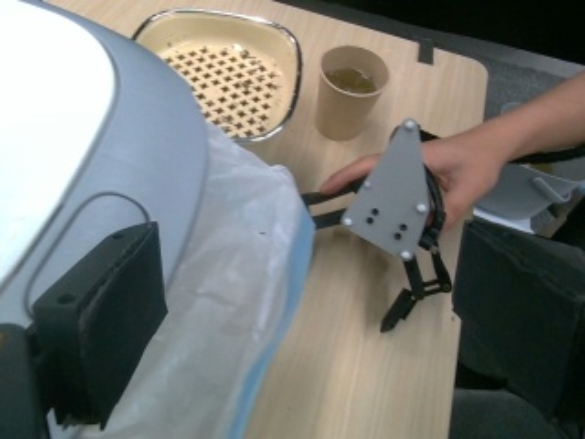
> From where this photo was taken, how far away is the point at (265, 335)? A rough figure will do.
15 cm
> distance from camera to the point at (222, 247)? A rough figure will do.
14 cm
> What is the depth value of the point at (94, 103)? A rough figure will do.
13 cm
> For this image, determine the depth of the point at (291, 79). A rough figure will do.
33 cm
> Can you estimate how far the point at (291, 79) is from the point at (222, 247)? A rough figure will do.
23 cm
